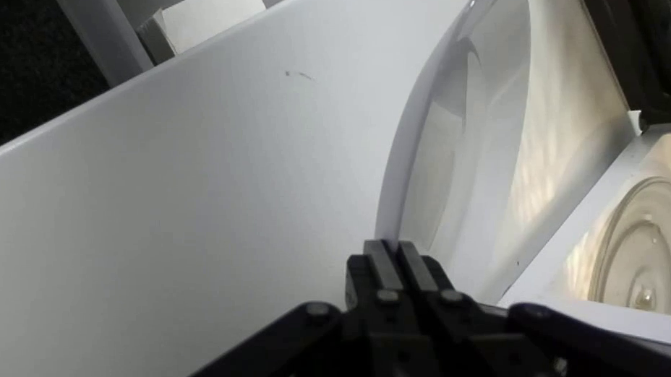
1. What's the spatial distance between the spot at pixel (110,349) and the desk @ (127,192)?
It comes to 81 mm.
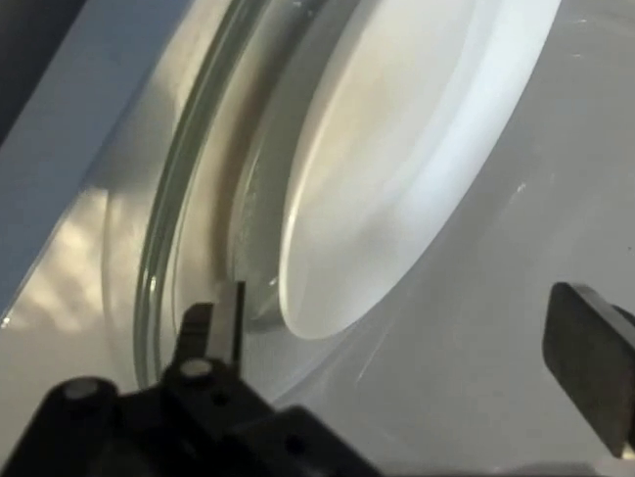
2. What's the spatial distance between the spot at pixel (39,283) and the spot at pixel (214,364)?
It comes to 57 mm.
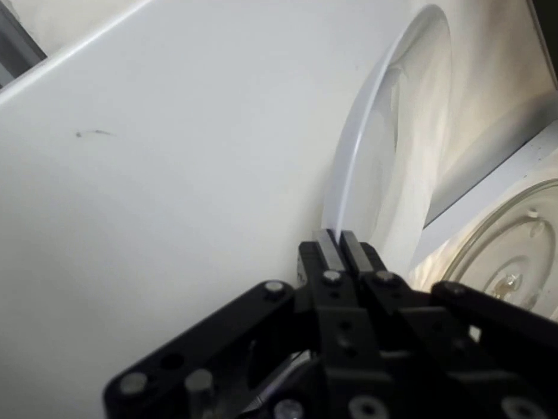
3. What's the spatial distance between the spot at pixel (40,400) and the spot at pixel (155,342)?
It comes to 89 mm.
